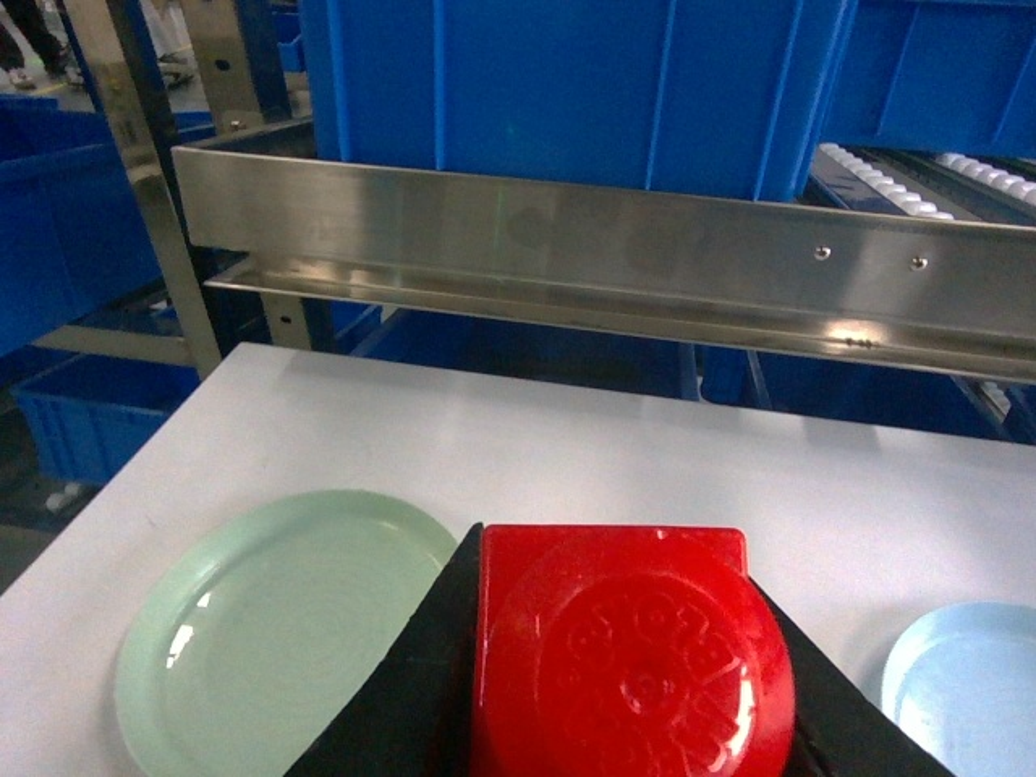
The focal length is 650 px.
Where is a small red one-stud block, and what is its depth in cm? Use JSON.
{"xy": [624, 641], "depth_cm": 6.4}
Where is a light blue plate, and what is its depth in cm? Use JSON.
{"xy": [972, 690], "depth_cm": 34.0}
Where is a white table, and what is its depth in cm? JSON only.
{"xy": [534, 436], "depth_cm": 48.9}
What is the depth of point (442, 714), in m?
0.06
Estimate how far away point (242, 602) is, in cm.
36.8
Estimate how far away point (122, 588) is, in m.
0.38
